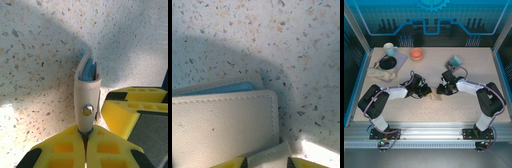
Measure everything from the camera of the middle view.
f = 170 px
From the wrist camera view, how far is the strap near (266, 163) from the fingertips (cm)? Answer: 0.4 centimeters
